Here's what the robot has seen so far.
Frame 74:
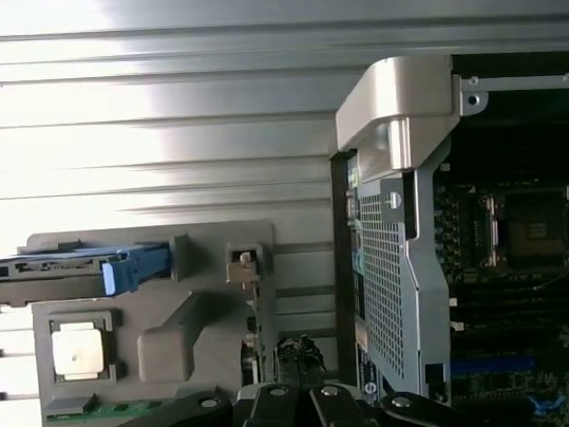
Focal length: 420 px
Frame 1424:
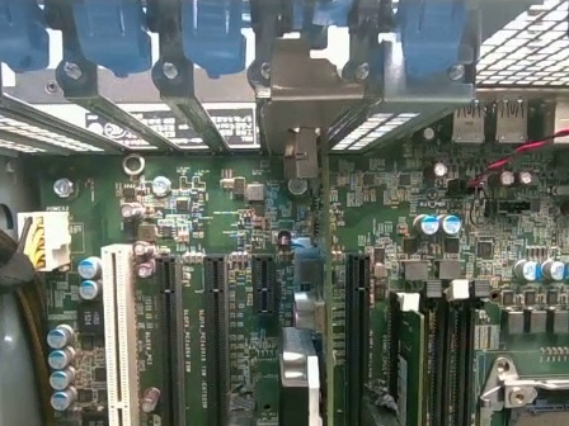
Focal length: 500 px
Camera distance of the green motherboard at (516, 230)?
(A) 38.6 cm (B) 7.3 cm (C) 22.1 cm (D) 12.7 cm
(C) 22.1 cm

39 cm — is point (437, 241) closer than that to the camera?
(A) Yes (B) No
(A) Yes

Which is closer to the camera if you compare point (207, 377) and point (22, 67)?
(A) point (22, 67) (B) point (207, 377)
(A) point (22, 67)

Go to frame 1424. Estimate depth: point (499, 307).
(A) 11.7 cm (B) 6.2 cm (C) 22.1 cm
(C) 22.1 cm

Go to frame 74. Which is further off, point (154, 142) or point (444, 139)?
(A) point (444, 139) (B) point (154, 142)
(B) point (154, 142)

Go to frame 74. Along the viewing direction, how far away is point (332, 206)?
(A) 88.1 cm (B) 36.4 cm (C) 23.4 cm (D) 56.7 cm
(B) 36.4 cm

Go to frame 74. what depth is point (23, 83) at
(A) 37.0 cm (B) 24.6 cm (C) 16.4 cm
(A) 37.0 cm

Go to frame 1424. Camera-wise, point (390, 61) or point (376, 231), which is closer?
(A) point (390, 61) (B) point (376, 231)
(A) point (390, 61)

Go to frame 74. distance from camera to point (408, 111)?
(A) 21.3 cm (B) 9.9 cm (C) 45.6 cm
(A) 21.3 cm

